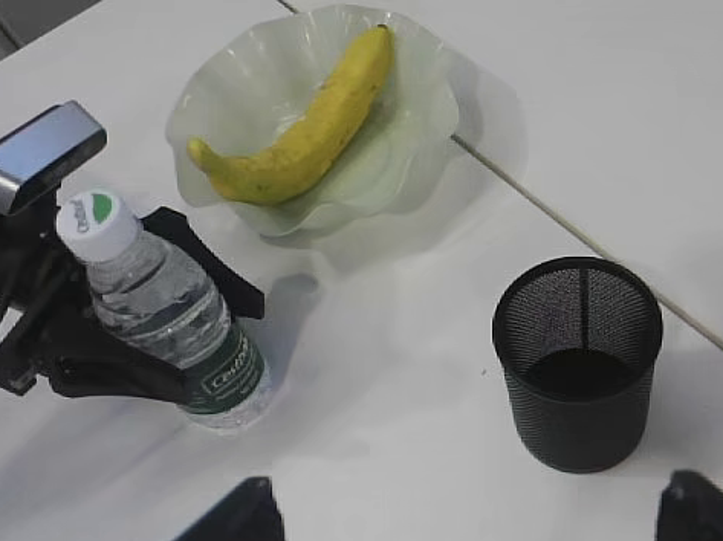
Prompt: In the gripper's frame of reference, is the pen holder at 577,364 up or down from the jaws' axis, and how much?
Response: down by 5.3 in

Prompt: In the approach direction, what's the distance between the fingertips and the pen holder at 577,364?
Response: approx. 12.4 in

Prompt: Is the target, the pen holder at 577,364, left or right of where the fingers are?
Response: right

